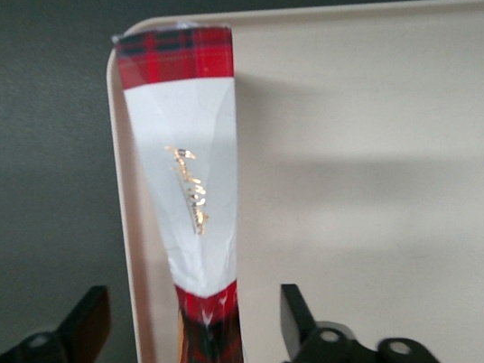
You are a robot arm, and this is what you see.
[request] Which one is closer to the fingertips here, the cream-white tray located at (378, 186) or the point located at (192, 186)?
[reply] Should be the point located at (192, 186).
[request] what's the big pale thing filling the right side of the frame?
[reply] a cream-white tray
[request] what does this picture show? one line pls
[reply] A long tartan-and-white wrapped item in a pale tray on a dark surface, with black gripper parts at the bottom of the view.
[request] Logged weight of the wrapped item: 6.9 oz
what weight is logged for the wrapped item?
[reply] 6.9 oz
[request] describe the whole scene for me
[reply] A cream-white tray with a raised rim sits on a dark grey surface. A long wrapped item with red tartan ends, a white middle and shiny gold lettering lies along its left side. Black gripper parts show at the bottom edge.
